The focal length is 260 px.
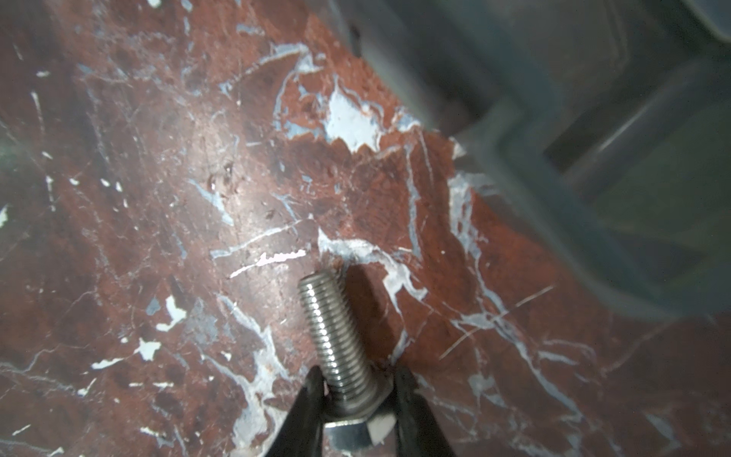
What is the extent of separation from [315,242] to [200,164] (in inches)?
1.97

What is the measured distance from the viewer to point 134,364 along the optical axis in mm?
115

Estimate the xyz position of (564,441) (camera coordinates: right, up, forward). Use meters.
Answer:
(0.075, -0.071, 0.093)

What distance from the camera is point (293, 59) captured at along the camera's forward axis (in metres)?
0.083

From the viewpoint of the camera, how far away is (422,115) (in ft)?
0.265

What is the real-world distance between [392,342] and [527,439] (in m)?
0.060

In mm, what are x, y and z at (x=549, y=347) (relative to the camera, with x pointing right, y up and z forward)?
(66, -37, 88)

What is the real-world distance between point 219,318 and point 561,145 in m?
0.132

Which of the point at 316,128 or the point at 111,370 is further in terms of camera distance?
the point at 111,370

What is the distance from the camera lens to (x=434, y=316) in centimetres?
9.2

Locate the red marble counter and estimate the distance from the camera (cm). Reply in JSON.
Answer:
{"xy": [158, 198], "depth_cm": 9.9}

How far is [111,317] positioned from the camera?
113 mm

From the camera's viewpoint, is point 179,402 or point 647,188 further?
point 179,402

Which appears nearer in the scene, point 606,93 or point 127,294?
point 606,93

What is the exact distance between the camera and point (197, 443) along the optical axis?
118 mm

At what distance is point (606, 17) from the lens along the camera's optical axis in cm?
6.8

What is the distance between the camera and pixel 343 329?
3.27 inches

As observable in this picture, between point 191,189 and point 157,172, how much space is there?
0.015 m
